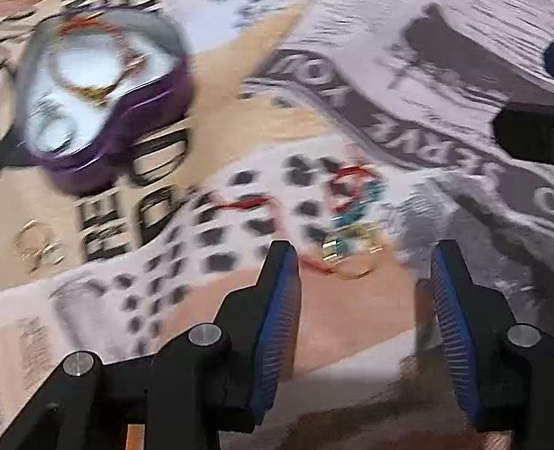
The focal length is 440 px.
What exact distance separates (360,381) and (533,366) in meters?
0.070

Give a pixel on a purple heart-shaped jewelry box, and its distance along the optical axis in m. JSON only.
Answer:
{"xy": [104, 106], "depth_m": 0.199}

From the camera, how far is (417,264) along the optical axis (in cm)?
15.0

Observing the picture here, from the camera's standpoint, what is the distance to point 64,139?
19.5 centimetres

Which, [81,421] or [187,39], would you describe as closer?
[81,421]

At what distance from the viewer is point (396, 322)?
0.454 feet

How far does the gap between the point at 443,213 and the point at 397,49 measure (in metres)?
0.108

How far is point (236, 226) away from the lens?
158mm

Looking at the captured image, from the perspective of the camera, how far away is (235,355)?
3.33 inches

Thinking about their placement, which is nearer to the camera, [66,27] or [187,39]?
[66,27]

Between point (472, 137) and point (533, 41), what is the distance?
14.6cm

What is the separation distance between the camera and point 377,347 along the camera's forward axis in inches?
5.27

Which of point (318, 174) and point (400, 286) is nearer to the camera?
point (400, 286)

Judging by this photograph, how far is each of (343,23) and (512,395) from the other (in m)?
0.203

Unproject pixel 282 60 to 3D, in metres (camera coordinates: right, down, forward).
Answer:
(0.001, -0.081, 0.206)

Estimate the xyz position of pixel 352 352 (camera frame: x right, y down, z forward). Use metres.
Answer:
(0.022, 0.041, 0.133)

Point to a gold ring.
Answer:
(356, 232)

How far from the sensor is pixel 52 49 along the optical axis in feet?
0.694

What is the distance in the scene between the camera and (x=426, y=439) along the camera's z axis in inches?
4.46
